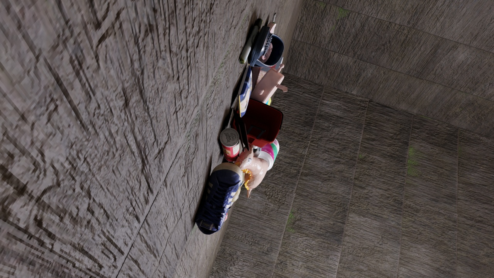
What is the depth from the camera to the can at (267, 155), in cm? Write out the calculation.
Opposite edges: (278, 142), (267, 170)
Physical span parallel to the image plane ≈ 12.0 cm
Span in the image = √((278 - 267)² + (170 - 142)²) = 30 px
Focal length ≈ 350 px
Depth = focal length · physical span / span in the image = 350 · 12.0 / 30 = 140.0 cm
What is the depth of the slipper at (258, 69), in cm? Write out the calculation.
Opposite edges: (276, 23), (251, 91)
Physical span parallel to the image plane ≈ 23.2 cm
Span in the image = √((276 - 251)² + (91 - 23)²) = 72 px
Depth = focal length · physical span / span in the image = 350 · 23.2 / 72 = 112.8 cm
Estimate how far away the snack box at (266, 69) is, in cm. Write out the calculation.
Opposite edges: (282, 56), (257, 83)
Physical span parallel to the image plane ≈ 13.5 cm
Span in the image = √((282 - 257)² + (83 - 56)²) = 37 px
Depth = focal length · physical span / span in the image = 350 · 13.5 / 37 = 127.7 cm
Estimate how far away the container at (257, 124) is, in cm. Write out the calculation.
Opposite edges: (231, 124), (281, 124)
Physical span parallel to the image plane ≈ 15.5 cm
Span in the image = 281 - 231 = 50 px
Depth = focal length · physical span / span in the image = 350 · 15.5 / 50 = 108.5 cm
